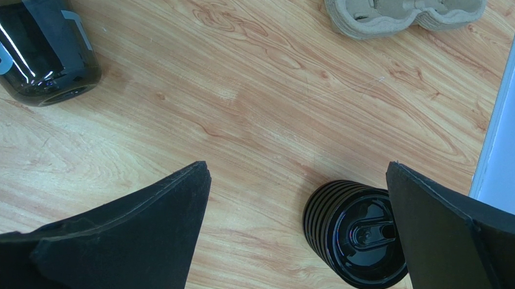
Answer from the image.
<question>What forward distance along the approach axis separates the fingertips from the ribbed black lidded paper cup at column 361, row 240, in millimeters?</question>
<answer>I'd say 27 millimeters.</answer>
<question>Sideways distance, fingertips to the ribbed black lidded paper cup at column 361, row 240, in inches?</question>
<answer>Roughly 2.3 inches to the right.</answer>
